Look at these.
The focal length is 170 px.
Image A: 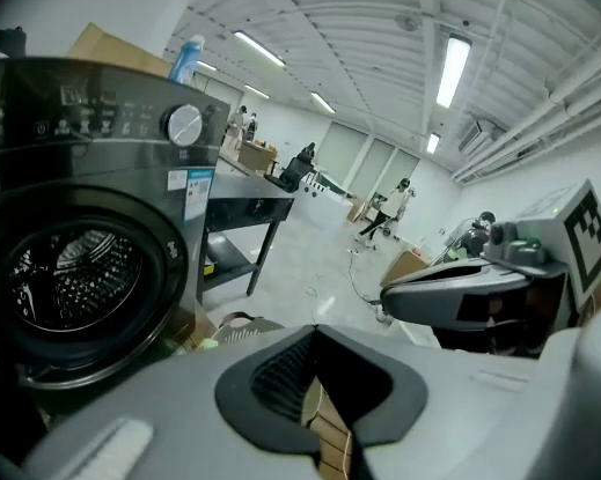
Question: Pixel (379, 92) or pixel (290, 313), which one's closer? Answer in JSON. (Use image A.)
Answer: {"estimate": "pixel (290, 313)"}

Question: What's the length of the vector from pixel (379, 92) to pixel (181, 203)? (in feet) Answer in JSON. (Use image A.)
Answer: {"estimate_ft": 12.5}

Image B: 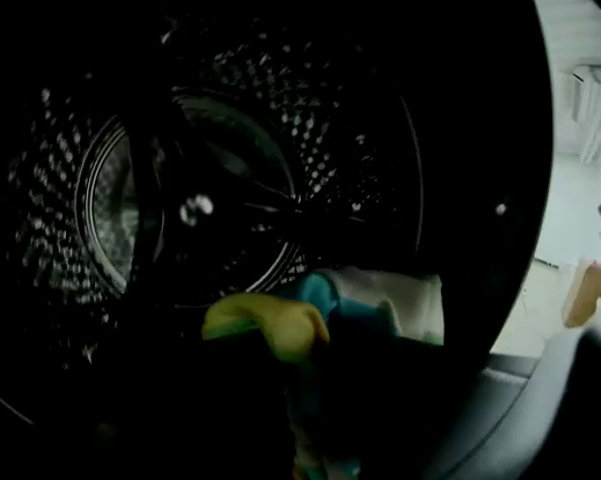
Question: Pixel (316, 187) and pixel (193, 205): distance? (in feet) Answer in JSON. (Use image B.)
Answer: {"estimate_ft": 0.9}

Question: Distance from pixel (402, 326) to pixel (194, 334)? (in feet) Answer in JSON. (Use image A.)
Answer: {"estimate_ft": 4.3}

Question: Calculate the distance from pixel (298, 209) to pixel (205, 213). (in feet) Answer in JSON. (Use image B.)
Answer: {"estimate_ft": 0.8}

